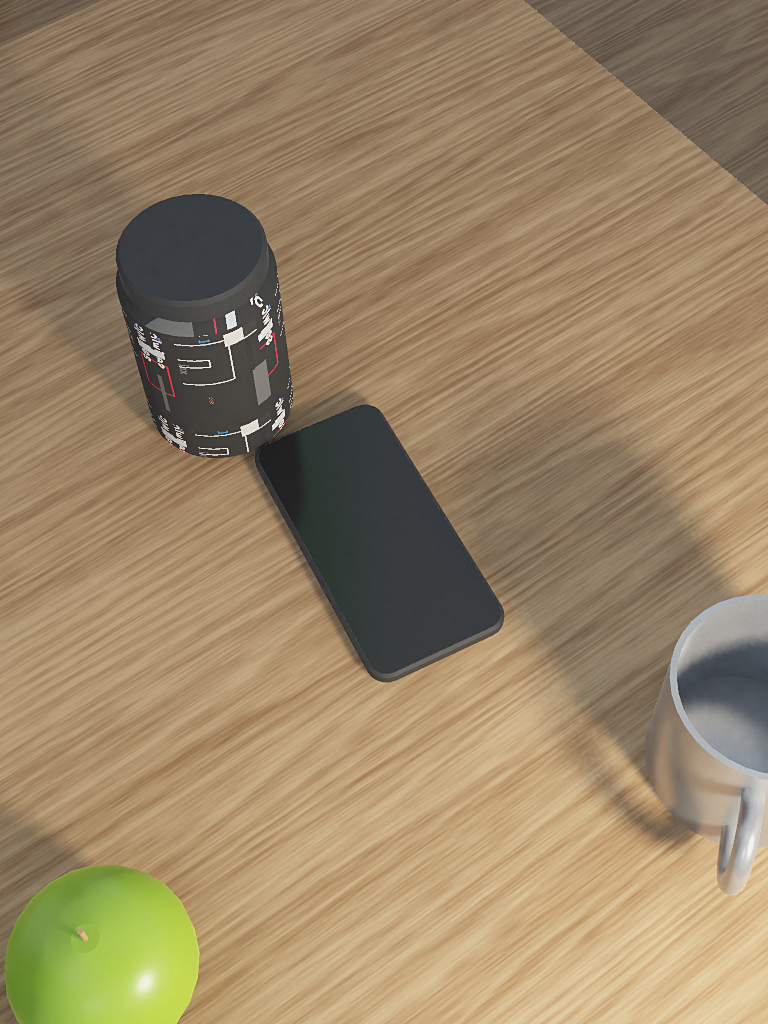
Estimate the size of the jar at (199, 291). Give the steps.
Real span ≈ 14.2 cm
Edge pixels: (176, 196), (240, 454)
Span in the image = √((240 - 176)² + (454 - 196)²) = 266 px
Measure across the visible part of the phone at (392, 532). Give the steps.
Real span ≈ 7.5 cm
Edge pixels: (315, 574), (439, 507)
Span in the image = √((439 - 315)² + (574 - 507)²) = 141 px
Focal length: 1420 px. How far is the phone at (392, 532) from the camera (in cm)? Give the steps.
Distance from the camera = focal length · real span / span in the image = 1420 · 7.5 / 141 = 75.5 cm
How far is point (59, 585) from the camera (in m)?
0.73
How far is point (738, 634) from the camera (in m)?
0.66
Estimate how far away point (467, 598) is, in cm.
71.5
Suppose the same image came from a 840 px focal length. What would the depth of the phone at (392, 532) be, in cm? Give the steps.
Distance from the camera = focal length · real span / span in the image = 840 · 7.5 / 141 = 44.7 cm
